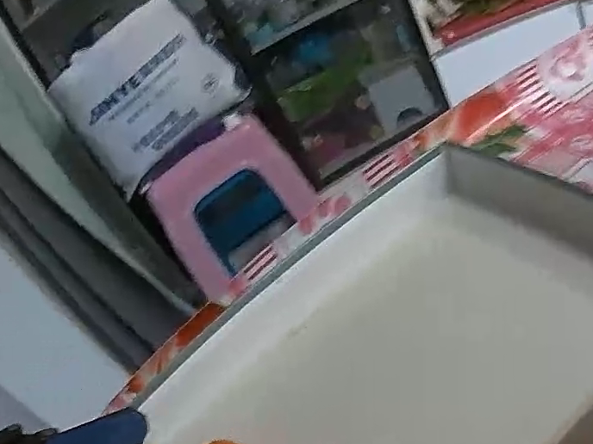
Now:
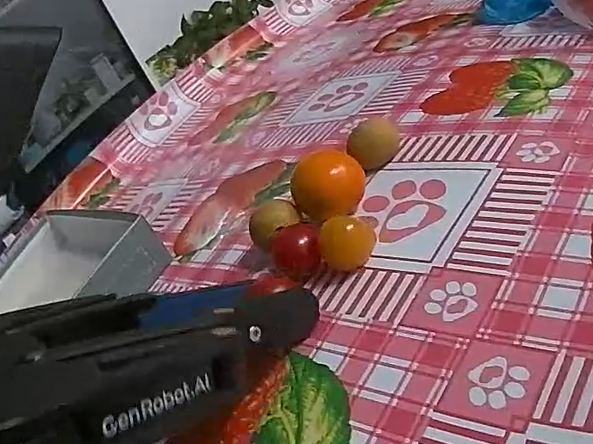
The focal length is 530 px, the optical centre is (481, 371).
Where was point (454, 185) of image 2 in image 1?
out of view
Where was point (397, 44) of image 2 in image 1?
out of view
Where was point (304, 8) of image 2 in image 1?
out of view
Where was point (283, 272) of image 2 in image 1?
out of view
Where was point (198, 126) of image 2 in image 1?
out of view
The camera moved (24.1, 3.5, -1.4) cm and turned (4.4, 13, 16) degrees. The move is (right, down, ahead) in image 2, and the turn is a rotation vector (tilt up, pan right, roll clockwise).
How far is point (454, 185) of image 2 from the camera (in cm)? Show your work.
In image 1: out of view, so can't triangulate
Estimated depth: about 23.0 cm
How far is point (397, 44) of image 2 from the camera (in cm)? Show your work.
In image 1: out of view, so can't triangulate
Estimated depth: about 38.6 cm
